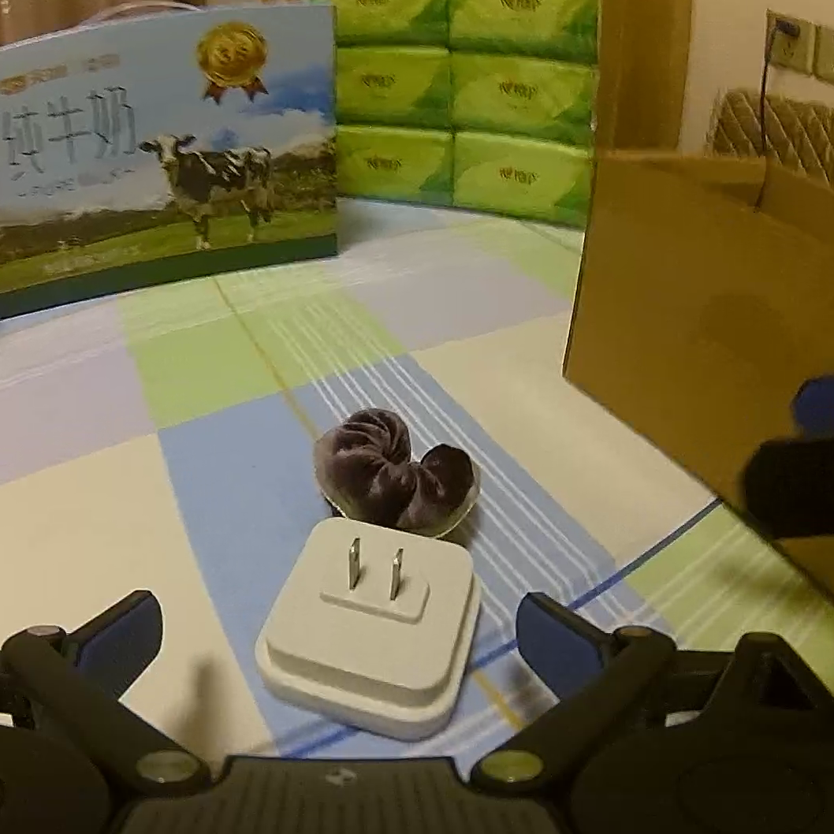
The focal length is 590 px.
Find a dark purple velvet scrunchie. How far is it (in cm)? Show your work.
Position in the image: (396, 475)
Edges: (312, 453), (479, 490)
Apparent size = sqrt((479 - 312)^2 + (490 - 453)^2) = 171 px
Actual size ≈ 6.1 cm
Distance = focal length * actual size / apparent size = 590 * 6.1 / 171 = 21.0 cm
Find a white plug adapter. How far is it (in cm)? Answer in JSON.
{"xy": [369, 649], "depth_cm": 15.8}
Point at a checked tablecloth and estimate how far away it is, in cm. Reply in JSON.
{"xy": [42, 507], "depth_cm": 23.7}
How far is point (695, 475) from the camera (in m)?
0.246
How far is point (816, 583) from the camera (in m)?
0.192
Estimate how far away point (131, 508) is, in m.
0.238
